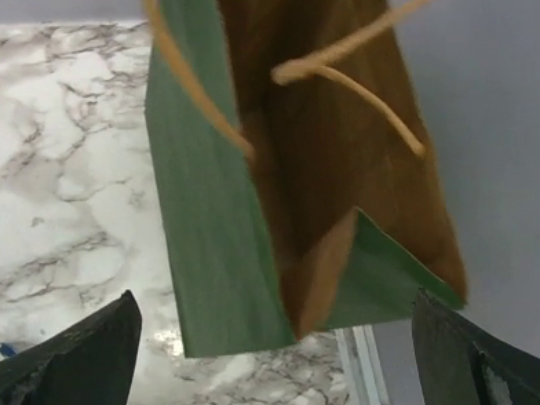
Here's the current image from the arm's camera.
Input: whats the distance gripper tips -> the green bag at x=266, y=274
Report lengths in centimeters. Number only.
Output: 3.5
